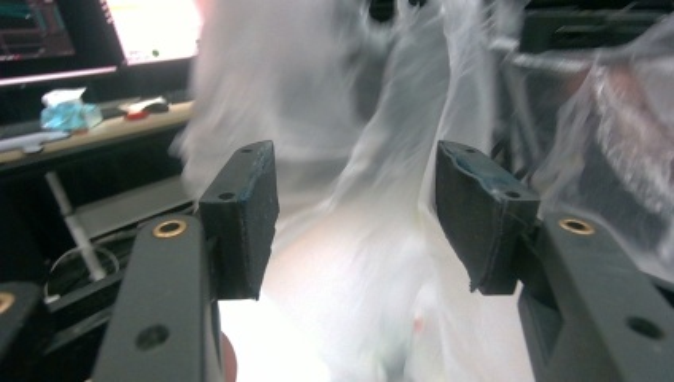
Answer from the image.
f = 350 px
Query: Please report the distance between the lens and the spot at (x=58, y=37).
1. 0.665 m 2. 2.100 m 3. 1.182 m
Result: 3. 1.182 m
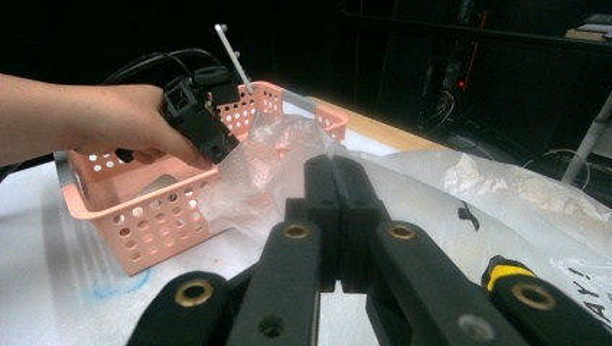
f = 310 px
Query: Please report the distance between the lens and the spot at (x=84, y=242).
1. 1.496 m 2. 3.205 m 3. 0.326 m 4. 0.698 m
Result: 3. 0.326 m
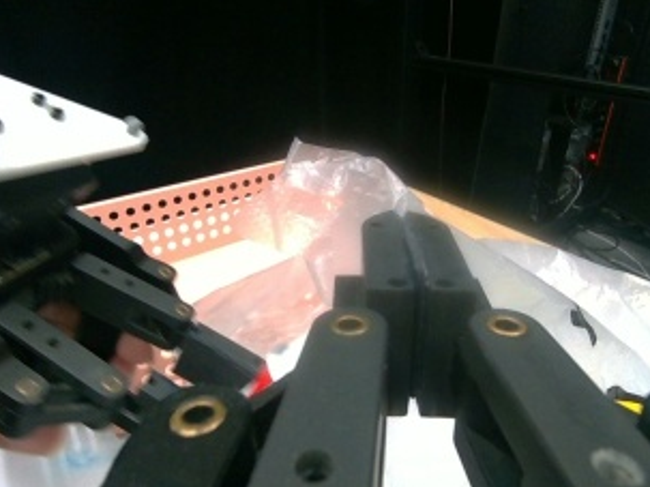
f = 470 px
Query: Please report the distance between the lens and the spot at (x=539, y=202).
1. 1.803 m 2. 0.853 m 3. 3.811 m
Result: 1. 1.803 m
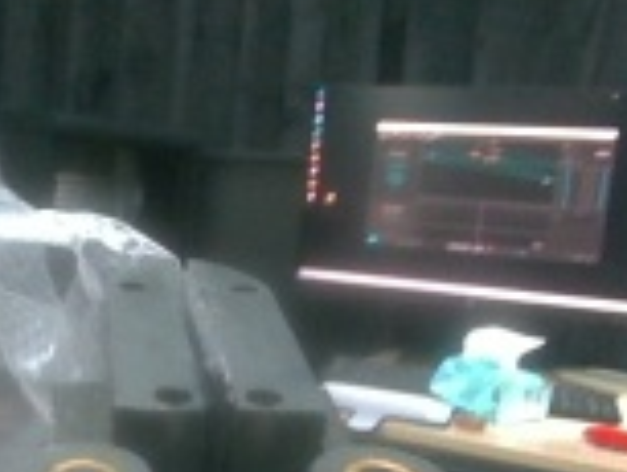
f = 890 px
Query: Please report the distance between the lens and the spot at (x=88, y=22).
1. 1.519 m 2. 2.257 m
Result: 2. 2.257 m
